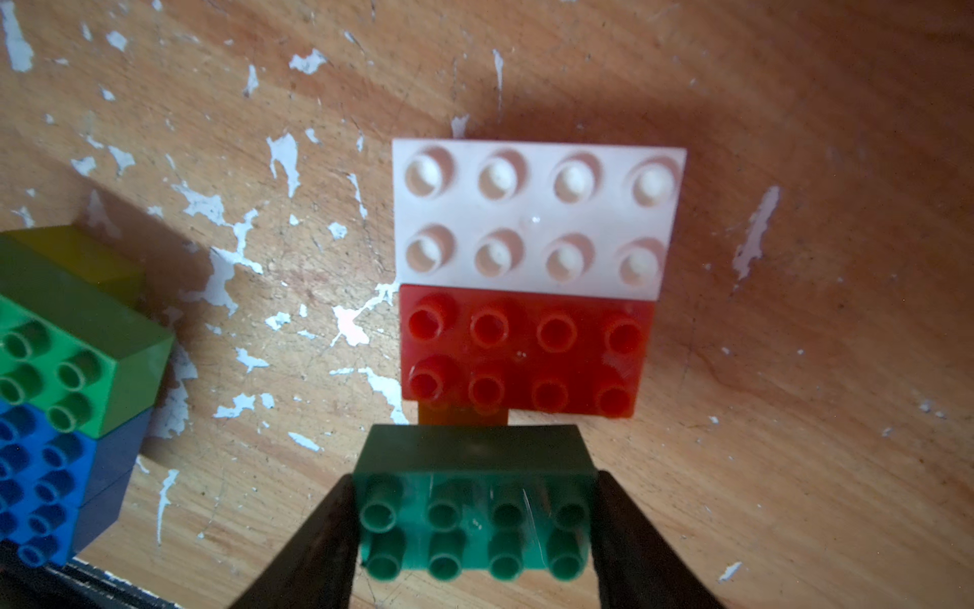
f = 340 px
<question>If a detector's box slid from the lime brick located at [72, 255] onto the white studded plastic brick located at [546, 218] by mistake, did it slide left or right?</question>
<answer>right</answer>
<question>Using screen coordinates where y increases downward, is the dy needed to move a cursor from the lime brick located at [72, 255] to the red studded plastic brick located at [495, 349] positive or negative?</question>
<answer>positive</answer>
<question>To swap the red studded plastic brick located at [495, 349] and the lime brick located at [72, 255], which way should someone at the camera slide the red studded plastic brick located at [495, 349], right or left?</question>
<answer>left</answer>
